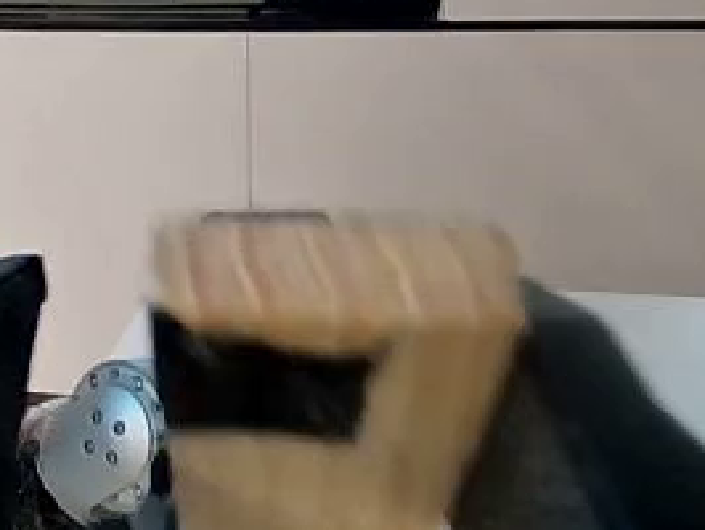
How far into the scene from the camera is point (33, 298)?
8.6 centimetres

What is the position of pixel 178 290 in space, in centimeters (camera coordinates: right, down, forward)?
(-1.7, 0.2, 7.5)

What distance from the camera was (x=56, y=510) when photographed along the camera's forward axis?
0.331m

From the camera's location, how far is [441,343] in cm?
7.3

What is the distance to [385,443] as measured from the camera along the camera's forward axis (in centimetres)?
8.2

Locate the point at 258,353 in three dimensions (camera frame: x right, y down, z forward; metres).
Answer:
(-0.009, 0.008, 0.075)

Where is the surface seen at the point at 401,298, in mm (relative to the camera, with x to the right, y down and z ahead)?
(4, 3, 73)

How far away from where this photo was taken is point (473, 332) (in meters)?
0.072

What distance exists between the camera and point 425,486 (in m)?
0.085

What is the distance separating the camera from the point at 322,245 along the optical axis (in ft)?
0.253

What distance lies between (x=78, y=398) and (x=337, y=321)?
29.6cm

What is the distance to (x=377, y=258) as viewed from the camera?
76mm

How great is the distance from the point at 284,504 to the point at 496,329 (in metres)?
0.034

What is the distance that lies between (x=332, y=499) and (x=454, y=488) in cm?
1.3

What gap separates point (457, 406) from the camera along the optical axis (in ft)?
0.255
